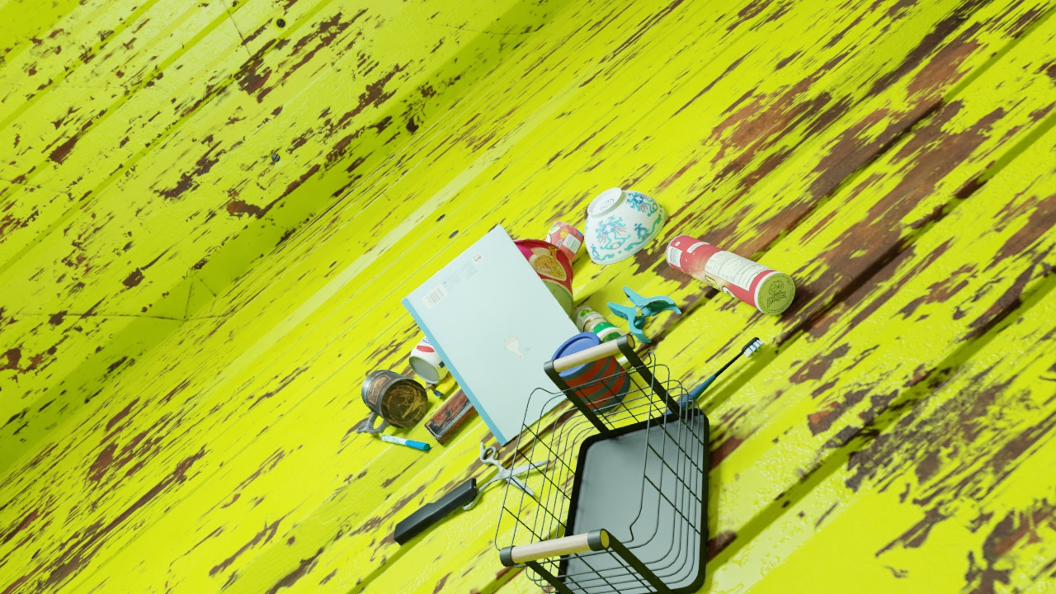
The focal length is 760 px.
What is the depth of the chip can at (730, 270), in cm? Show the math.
Edges: (665, 250), (792, 301)
True size parallel to the image plane: about 17.5 cm
Size in pixels = sqrt((792 - 665)^2 + (301 - 250)^2) = 137 px
Depth = focal length * true size / size in pixels = 760 * 17.5 / 137 = 97.1 cm
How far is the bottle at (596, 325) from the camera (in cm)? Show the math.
Edges: (576, 307), (620, 336)
True size parallel to the image plane: about 7.4 cm
Size in pixels = sqrt((620 - 576)^2 + (336 - 307)^2) = 53 px
Depth = focal length * true size / size in pixels = 760 * 7.4 / 53 = 106.1 cm
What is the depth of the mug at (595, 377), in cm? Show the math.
Edges: (565, 340), (617, 404)
True size parallel to the image plane: about 10.5 cm
Size in pixels = sqrt((617 - 565)^2 + (404 - 340)^2) = 82 px
Depth = focal length * true size / size in pixels = 760 * 10.5 / 82 = 97.3 cm
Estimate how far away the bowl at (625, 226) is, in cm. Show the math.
Edges: (585, 225), (664, 225)
True size parallel to the image plane: about 12.9 cm
Size in pixels = 664 - 585 = 79 px
Depth = focal length * true size / size in pixels = 760 * 12.9 / 79 = 124.1 cm
